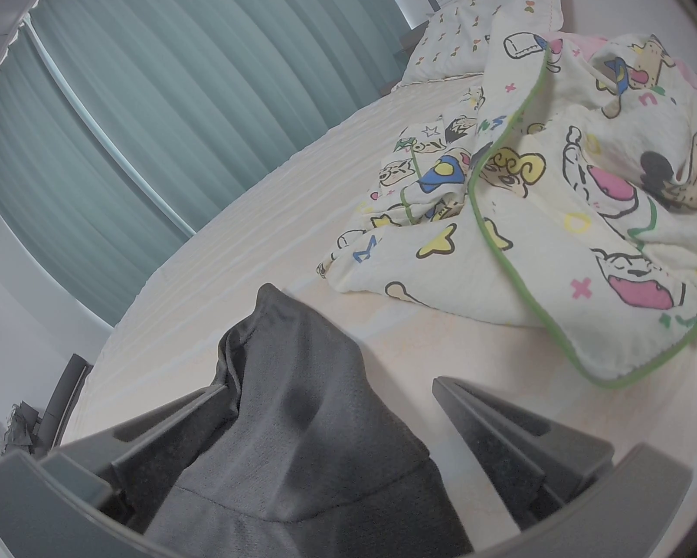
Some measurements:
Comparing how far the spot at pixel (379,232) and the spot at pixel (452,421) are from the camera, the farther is the spot at pixel (379,232).
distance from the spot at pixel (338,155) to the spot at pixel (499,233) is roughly 45 cm
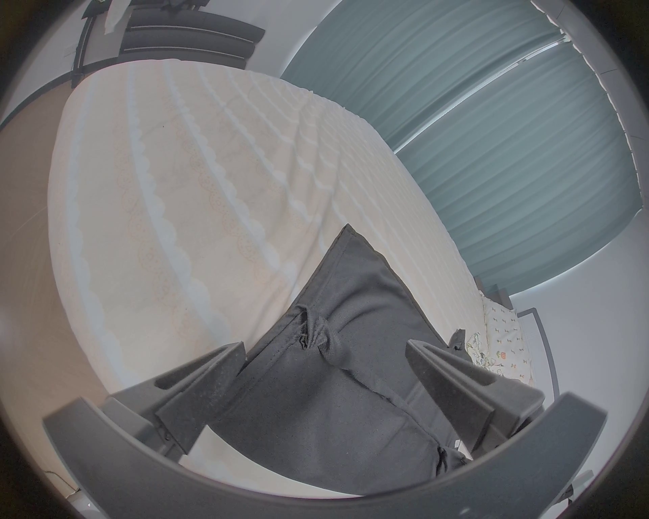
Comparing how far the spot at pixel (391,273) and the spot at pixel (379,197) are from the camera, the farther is the spot at pixel (379,197).
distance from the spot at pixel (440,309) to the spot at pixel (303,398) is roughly 43 cm
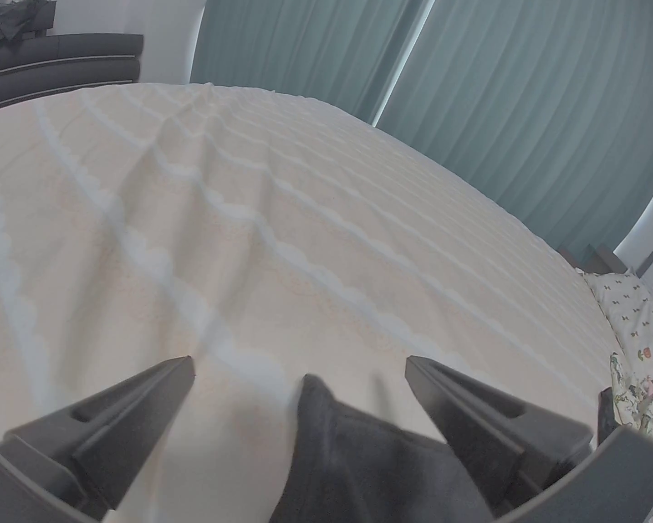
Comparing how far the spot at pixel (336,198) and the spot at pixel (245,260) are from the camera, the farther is the spot at pixel (336,198).
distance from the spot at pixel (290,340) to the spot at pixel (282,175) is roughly 18 cm
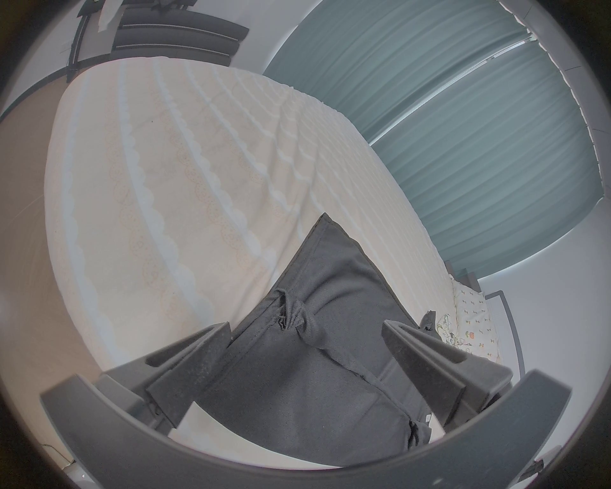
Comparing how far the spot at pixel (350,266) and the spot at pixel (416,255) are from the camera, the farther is the spot at pixel (416,255).
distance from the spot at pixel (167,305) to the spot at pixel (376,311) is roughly 28 cm
